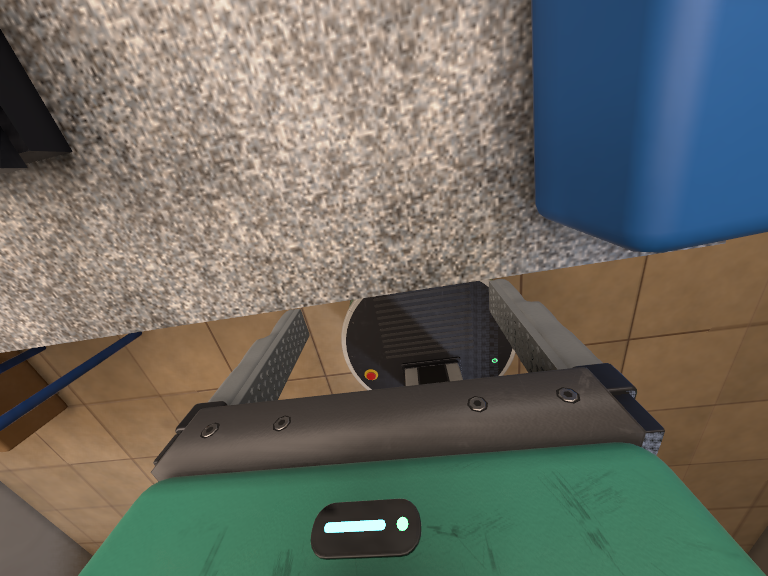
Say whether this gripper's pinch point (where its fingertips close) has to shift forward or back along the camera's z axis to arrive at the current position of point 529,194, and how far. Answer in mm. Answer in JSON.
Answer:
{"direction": "forward", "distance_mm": 66}

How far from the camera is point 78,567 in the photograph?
211.5cm

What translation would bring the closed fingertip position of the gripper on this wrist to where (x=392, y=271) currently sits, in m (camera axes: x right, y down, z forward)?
(0.002, -0.029, 0.100)

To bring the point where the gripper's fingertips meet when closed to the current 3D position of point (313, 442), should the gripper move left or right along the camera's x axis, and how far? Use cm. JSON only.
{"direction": "left", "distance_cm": 2.3}

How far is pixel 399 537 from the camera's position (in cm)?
4.5

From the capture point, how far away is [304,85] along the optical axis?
20.4cm

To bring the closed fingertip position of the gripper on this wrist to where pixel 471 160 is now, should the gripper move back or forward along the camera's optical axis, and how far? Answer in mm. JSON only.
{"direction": "forward", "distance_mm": 57}

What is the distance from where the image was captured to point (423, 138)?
21.6 centimetres

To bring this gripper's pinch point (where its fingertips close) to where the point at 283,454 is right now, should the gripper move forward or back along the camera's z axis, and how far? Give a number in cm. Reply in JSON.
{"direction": "back", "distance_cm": 10.1}

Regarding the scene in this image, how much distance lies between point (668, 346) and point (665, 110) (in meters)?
1.572

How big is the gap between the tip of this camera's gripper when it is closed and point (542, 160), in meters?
0.154

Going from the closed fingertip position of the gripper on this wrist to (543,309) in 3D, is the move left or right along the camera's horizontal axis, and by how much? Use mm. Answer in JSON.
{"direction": "right", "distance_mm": 63}

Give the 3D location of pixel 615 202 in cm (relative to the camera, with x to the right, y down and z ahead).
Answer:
(11.6, -4.3, 13.7)

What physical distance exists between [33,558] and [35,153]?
338.4 cm

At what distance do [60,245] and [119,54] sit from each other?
18.9 centimetres

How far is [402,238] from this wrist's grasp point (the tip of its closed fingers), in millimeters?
104

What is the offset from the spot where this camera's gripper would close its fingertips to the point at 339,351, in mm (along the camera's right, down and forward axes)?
(-210, 278, 1088)

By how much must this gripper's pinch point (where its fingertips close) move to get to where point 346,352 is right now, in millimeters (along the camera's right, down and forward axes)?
(-132, 204, 754)

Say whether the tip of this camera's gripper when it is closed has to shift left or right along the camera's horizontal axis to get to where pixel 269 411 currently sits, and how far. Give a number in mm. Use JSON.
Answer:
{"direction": "left", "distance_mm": 38}

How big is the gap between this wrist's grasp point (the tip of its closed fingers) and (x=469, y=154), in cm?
14.6
